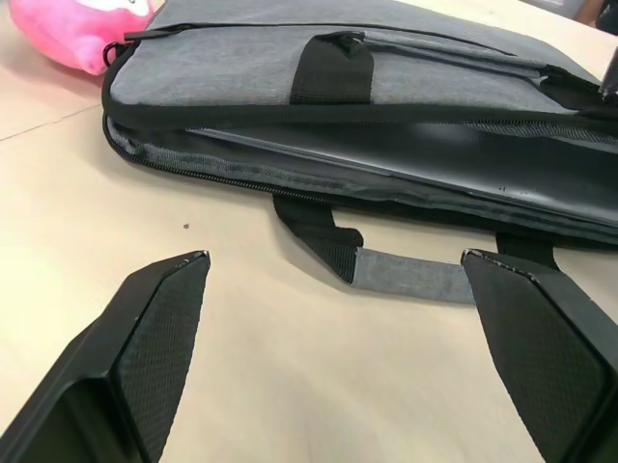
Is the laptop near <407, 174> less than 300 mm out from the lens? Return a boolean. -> True
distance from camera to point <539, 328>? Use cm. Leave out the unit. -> 7.0
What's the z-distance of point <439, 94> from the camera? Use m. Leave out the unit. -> 0.181
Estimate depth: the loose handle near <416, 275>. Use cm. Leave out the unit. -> 17.9
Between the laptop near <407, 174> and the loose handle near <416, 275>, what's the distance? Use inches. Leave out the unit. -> 2.0
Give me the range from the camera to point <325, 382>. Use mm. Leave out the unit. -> 144
